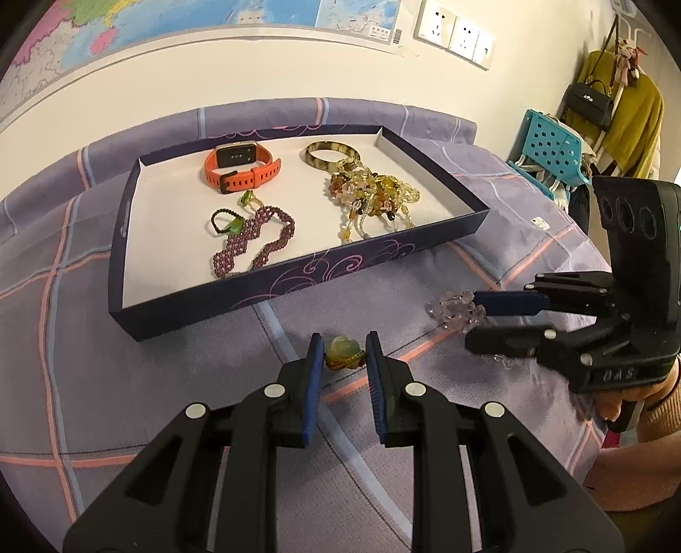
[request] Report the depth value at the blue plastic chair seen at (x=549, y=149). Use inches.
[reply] Roughly 22.9 in
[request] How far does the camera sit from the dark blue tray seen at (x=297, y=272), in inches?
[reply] Roughly 5.7 in
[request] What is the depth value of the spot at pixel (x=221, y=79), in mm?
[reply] Roughly 235 mm
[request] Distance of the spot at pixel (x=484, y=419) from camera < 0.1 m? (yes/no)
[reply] Yes
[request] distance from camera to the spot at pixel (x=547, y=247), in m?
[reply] Roughly 0.250 m
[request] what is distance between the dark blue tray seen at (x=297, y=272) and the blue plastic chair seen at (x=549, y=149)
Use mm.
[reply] Roughly 920 mm
